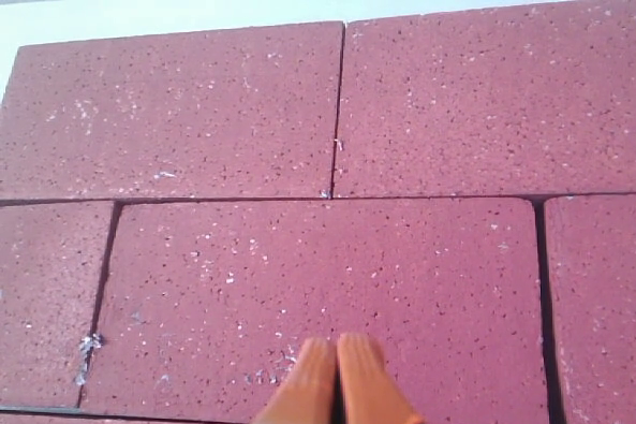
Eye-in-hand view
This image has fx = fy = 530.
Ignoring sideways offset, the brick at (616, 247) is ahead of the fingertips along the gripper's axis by 5.2 in.
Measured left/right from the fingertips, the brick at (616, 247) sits 5.2 in right.
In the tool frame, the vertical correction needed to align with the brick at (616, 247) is 0.9 in down.
